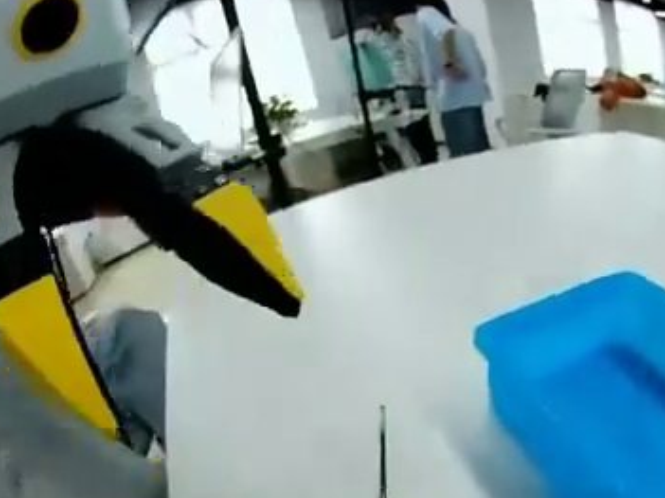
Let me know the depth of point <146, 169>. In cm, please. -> 13.0 cm from the camera.
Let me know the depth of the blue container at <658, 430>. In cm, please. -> 14.0 cm from the camera.
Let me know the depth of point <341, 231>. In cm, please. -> 52.5 cm from the camera.
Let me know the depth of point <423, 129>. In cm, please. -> 248.1 cm from the camera.
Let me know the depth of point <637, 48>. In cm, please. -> 441.1 cm from the camera.
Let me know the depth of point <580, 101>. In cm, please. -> 162.5 cm from the camera.
